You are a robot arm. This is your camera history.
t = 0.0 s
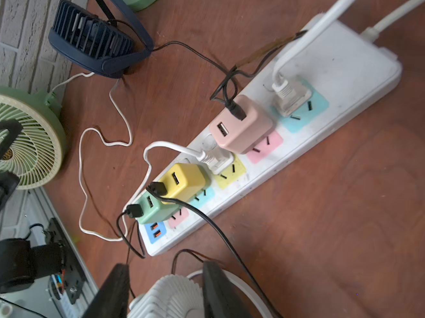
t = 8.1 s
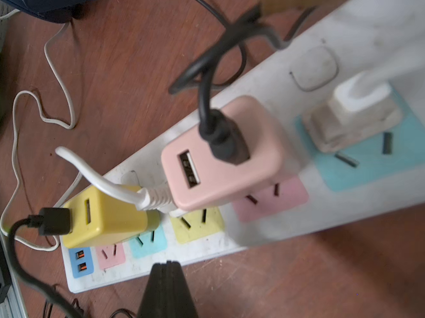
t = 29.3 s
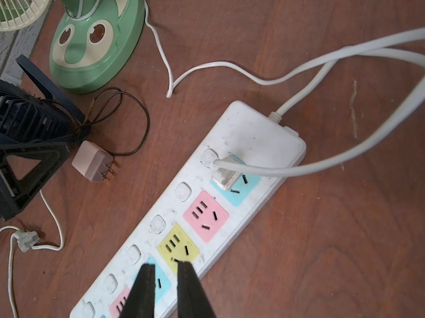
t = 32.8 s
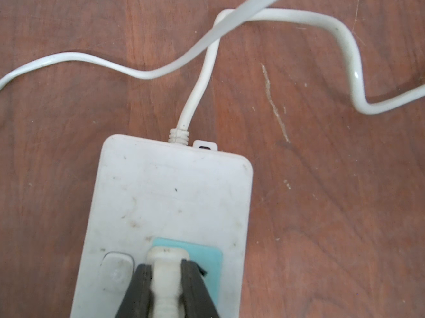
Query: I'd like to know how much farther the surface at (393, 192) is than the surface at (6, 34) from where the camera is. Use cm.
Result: About 4.8 centimetres.
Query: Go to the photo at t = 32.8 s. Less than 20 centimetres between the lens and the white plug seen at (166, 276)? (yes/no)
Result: yes
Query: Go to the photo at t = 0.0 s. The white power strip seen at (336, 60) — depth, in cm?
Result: I'd estimate 19.7 centimetres.
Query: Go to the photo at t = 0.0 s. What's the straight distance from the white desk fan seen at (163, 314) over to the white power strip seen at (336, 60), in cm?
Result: Somewhere around 23.7 centimetres.
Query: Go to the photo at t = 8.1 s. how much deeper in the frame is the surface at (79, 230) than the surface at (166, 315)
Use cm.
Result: I'd say 4.0 centimetres.
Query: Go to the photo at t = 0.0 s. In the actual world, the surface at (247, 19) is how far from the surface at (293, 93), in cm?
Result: The distance is about 12.6 centimetres.
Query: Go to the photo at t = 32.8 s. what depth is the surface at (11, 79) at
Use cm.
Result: Depth: 12.0 centimetres.
